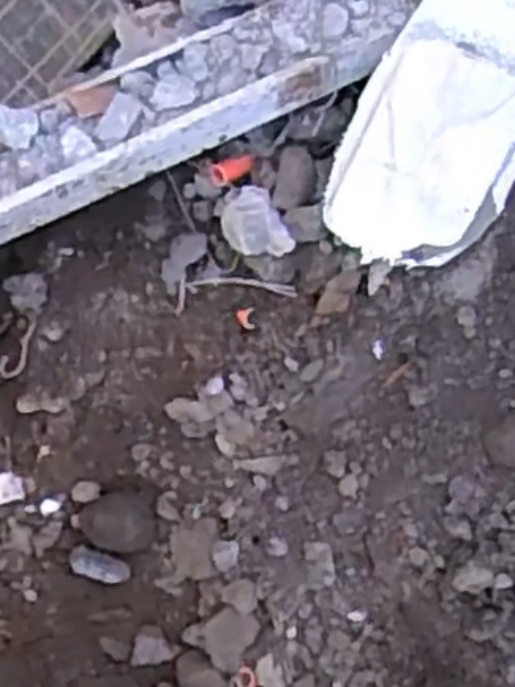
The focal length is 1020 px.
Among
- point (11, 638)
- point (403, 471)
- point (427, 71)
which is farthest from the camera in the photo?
point (11, 638)

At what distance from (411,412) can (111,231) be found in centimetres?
30.2

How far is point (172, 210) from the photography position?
0.90 m

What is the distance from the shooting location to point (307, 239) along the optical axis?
0.86m

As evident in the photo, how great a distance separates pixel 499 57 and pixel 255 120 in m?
0.19

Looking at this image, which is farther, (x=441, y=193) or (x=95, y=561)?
(x=95, y=561)

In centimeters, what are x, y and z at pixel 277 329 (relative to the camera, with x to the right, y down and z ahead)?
(1.8, -1.3, 93.0)

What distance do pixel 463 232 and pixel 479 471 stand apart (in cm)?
19.6

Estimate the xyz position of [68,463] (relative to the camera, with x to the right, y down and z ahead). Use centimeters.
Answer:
(-17.3, 11.0, 97.2)

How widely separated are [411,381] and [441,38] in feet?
0.94

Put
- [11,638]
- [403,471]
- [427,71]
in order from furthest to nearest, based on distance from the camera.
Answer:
1. [11,638]
2. [403,471]
3. [427,71]

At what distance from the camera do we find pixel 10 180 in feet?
2.53

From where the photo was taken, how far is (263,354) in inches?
36.94

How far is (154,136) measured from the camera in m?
0.75

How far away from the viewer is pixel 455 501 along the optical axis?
846 millimetres

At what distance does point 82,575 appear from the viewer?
0.95 metres

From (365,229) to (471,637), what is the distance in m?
0.33

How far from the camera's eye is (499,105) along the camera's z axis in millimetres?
745

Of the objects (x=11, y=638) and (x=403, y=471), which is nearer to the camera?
(x=403, y=471)

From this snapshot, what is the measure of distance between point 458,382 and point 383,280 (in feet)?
0.36

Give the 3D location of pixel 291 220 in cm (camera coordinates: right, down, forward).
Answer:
(2.9, -10.3, 85.3)

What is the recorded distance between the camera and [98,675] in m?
0.98

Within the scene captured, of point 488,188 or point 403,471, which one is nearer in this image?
point 488,188
